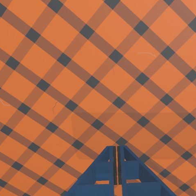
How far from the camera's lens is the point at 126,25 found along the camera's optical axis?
13.5 cm

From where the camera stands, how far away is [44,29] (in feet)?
0.453

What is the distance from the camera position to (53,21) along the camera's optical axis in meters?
0.136

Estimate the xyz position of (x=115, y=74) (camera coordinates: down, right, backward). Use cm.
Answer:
(-1.4, 1.0, -14.7)

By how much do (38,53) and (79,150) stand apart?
0.226ft

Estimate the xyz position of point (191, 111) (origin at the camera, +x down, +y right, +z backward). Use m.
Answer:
(0.008, 0.059, -0.154)

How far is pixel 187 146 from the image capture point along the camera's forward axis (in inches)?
6.54

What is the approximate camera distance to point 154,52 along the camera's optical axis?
0.140 meters

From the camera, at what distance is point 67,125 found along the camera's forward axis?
0.163m

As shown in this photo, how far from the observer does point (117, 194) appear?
7.38 inches

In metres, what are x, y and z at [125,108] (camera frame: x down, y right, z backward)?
(0.006, 0.017, -0.156)

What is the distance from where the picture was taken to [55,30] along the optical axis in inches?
5.43

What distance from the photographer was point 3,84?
0.153m
